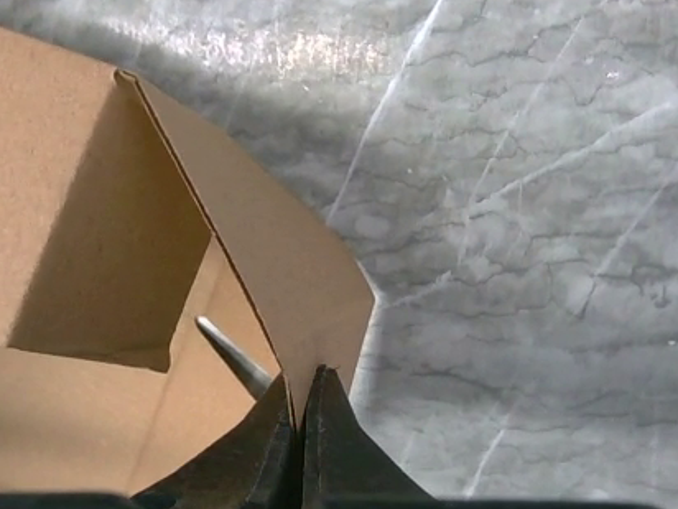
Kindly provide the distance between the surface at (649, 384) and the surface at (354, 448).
Approx. 12 cm

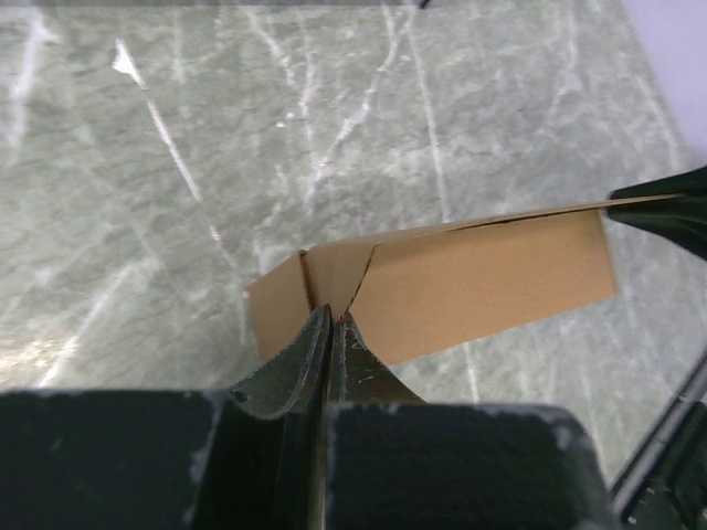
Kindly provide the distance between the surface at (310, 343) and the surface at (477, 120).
Approx. 32 cm

